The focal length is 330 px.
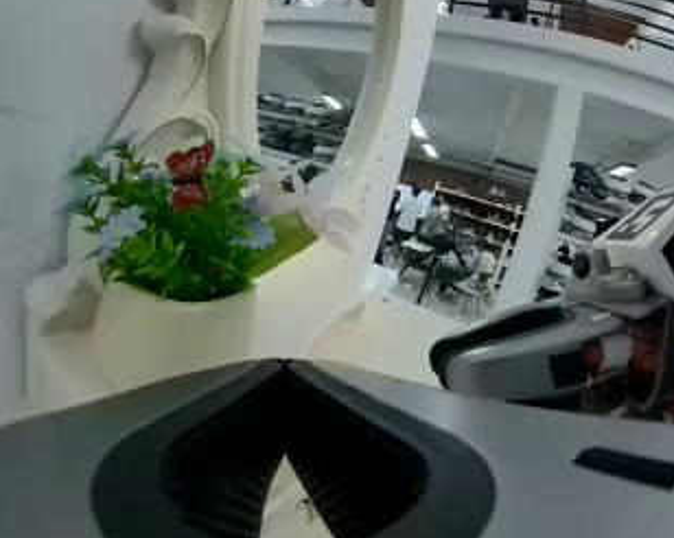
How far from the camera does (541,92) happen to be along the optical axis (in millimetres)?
2574

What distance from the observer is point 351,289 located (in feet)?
2.027

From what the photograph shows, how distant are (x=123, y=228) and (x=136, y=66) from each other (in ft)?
0.543

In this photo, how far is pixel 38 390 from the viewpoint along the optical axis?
211mm

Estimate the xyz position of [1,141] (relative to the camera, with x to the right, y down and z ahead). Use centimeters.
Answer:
(-22.2, -7.4, 14.1)

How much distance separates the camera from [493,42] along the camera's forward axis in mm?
2387

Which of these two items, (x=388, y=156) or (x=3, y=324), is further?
(x=388, y=156)

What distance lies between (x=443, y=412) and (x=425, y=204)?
5.506 meters

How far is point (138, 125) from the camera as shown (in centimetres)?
20.4

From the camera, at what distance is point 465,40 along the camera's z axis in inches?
97.77

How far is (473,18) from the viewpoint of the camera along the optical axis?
2.379 metres

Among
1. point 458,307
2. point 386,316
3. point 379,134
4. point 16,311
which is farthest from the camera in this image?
point 458,307

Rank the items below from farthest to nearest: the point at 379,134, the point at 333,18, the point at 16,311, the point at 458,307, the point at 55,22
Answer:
1. the point at 458,307
2. the point at 333,18
3. the point at 379,134
4. the point at 16,311
5. the point at 55,22

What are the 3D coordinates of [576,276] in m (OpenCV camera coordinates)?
(0.168, 0.011, 0.213)

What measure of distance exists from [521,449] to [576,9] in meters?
3.967

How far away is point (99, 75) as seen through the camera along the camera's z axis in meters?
0.182

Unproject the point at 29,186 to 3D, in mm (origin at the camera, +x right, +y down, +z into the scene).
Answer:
(-220, -49, 171)

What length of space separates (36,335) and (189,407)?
0.750ft

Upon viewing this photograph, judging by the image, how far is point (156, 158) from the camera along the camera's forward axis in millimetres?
227

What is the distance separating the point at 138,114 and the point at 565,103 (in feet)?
10.460

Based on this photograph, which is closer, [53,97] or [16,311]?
[53,97]

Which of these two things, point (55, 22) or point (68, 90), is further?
point (68, 90)

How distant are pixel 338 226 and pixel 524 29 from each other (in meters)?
3.301
